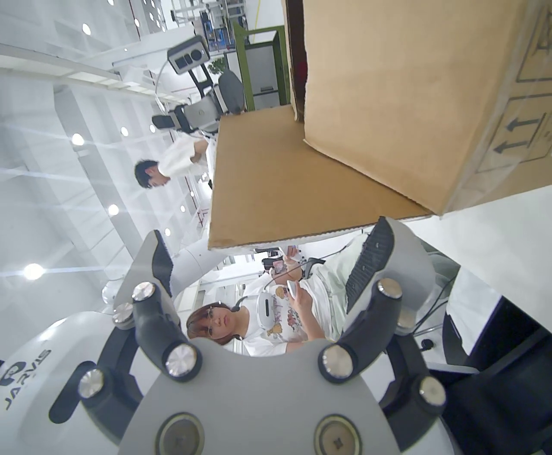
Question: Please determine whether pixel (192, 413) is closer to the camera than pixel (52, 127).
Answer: Yep.

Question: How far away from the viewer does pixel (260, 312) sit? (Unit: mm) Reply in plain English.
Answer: I'd say 872 millimeters.

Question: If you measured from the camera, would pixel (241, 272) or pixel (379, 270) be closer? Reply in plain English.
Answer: It's pixel (379, 270).

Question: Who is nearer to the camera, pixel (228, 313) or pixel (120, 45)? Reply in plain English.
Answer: It's pixel (228, 313).

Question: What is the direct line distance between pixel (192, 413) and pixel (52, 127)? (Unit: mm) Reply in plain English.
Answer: Looks like 6175 millimeters.

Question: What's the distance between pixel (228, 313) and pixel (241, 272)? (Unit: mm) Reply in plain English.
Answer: About 6974 millimeters apart.

